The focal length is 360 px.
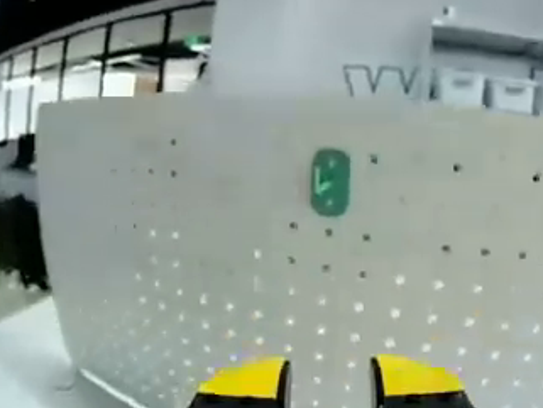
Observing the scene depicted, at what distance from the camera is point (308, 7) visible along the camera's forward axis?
2.507m

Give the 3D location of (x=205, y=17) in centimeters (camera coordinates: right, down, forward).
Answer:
(-77.5, -197.5, 345.5)

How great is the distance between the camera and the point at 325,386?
0.262 m

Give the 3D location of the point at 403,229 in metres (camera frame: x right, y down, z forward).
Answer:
(0.082, 0.016, 0.214)

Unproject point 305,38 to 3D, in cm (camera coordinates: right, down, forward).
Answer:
(22.8, -127.4, 254.4)

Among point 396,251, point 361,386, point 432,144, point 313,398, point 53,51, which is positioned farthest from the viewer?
point 53,51

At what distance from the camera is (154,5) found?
3.633 meters

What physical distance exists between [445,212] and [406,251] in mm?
36

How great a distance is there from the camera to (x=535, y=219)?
0.580 feet

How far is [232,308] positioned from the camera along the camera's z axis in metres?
0.282

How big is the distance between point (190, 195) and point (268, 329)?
12.0 centimetres

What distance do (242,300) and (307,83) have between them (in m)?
2.592

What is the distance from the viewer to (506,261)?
7.43 inches

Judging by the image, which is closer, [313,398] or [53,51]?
[313,398]

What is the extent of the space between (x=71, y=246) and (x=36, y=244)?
2.344m

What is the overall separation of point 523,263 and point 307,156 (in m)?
0.159

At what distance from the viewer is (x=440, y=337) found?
0.708ft

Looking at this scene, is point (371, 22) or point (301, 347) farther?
point (371, 22)

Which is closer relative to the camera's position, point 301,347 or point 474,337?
point 474,337

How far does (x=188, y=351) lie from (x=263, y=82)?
2.503 metres

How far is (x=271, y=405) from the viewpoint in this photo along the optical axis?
0.081 m

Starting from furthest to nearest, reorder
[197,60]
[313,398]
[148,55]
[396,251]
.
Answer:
[148,55], [197,60], [313,398], [396,251]

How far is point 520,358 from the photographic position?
0.633ft
